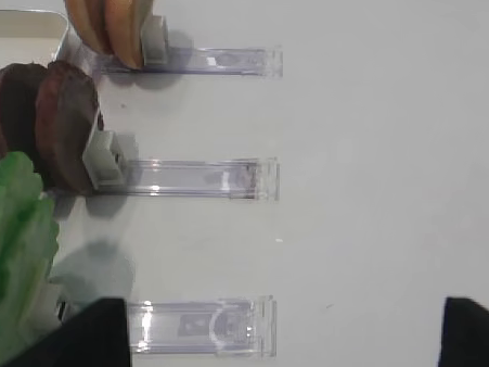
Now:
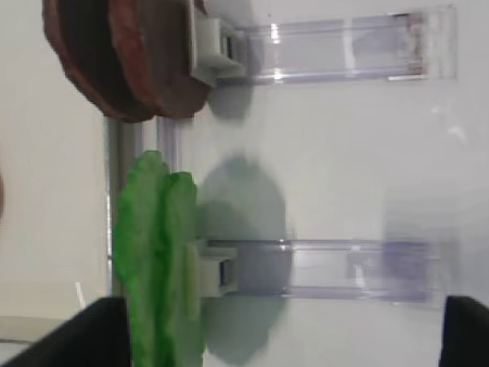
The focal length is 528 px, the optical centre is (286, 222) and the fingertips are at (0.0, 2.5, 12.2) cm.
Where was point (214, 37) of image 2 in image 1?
[106, 140]
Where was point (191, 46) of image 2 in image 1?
[87, 140]
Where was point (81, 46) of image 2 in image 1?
[8, 107]
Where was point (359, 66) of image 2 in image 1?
[211, 190]
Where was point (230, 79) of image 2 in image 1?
[109, 188]
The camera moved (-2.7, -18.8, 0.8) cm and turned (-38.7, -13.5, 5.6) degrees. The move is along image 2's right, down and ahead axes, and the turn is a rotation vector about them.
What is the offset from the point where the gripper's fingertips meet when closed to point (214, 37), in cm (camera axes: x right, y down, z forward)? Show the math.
In image 1: (106, 140)
Lens distortion: small
Without the rotation = (106, 140) rotated by (38.7, 13.5, -5.6) degrees = (164, -306)
Parallax in y = -306 − 37 = -343 px
Pixels from centre = -306 − 222 = -528 px
Depth = (focal length × move down − pixels from centre × move ahead) / parallax = (528 × (-18.8) − (-528) × 0.8) / (-343) = (-9926.4 − (-422.4)) / (-343) = -9504 / (-343) = 27.7 cm
Right of the camera = (x − centre x) × depth / focal length = (214 − 286) × 27.7 / 528 = -3.8 cm
Down from the camera = (y − centre y) × depth / focal length = (37 − 222) × 27.7 / 528 = -9.7 cm
Offset = (right, down, depth) − fingertips = (-3.8, -9.7, 27.7) − (0.0, 2.5, 12.2) = (-3.8, -12.2, 15.5) cm
Is that point where the fingertips would close? no
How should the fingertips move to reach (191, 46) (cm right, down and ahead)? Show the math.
In image 1: (87, 140)
Lens distortion: small
Without the rotation = (87, 140) rotated by (38.7, 13.5, -5.6) degrees = (141, -300)
Parallax in y = -300 − 46 = -346 px
Pixels from centre = -300 − 222 = -522 px
Depth = (focal length × move down − pixels from centre × move ahead) / parallax = (528 × (-18.8) − (-522) × 0.8) / (-346) = (-9926.4 − (-417.6)) / (-346) = -9508.8 / (-346) = 27.5 cm
Right of the camera = (x − centre x) × depth / focal length = (191 − 286) × 27.5 / 528 = -4.9 cm
Down from the camera = (y − centre y) × depth / focal length = (46 − 222) × 27.5 / 528 = -9.2 cm
Offset = (right, down, depth) − fingertips = (-4.9, -9.2, 27.5) − (0.0, 2.5, 12.2) = (-4.9, -11.7, 15.3) cm
Is that point where the fingertips would close? no
